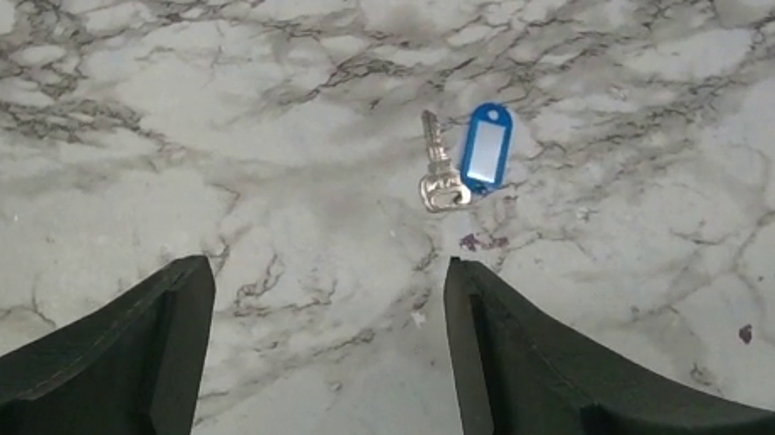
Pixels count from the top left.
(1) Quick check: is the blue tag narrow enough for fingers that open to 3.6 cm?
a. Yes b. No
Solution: a
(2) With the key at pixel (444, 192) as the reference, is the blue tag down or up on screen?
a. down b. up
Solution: b
